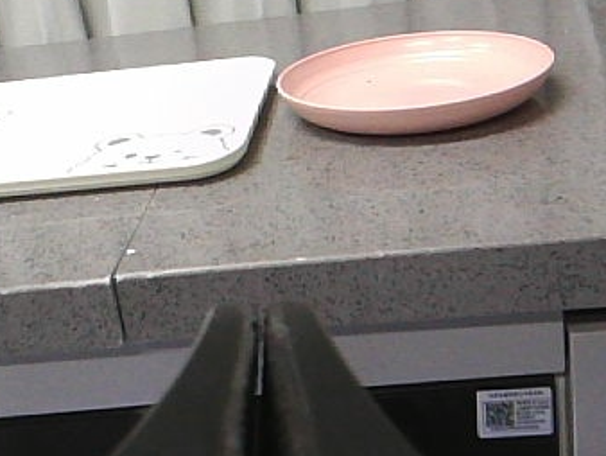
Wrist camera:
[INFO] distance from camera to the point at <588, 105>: 0.605 metres
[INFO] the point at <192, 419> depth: 0.088 metres
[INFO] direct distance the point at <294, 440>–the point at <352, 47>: 0.661 metres
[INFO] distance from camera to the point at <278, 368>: 0.101 metres
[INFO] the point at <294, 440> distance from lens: 0.087 metres
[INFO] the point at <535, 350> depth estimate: 0.483 metres
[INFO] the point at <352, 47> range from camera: 0.725 metres
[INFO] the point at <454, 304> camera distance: 0.457 metres
